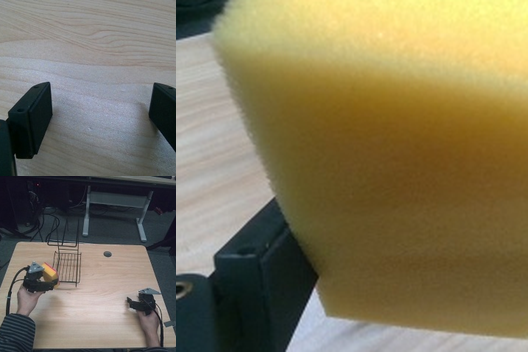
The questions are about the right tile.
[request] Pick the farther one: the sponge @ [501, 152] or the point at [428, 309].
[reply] That's the point at [428, 309].
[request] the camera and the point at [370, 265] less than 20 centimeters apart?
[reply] Yes.
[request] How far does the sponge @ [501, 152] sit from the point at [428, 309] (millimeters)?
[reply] It comes to 61 millimeters.
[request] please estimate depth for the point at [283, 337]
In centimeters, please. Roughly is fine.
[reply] 8 centimeters.
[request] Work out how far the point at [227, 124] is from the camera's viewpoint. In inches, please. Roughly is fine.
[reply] It's about 12 inches away.
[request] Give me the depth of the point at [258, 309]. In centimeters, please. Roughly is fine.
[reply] Somewhere near 7 centimeters.
